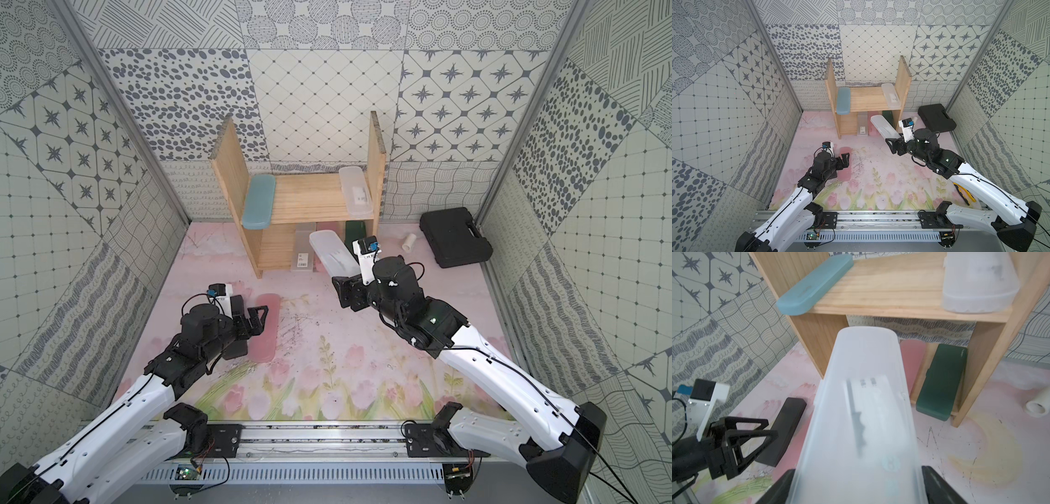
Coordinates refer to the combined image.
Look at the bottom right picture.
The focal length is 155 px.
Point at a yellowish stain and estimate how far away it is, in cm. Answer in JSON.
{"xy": [985, 463], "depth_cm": 32.9}
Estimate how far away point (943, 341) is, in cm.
54.5
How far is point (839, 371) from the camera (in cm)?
15.0
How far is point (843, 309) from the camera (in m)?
0.267
